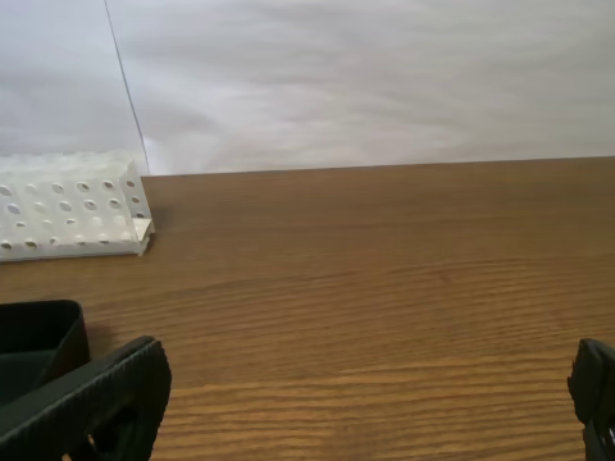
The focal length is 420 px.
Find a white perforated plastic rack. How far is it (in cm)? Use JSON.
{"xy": [53, 205], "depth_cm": 40.4}
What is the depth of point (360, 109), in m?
0.595
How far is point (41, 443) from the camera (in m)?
0.064
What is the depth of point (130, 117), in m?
0.553
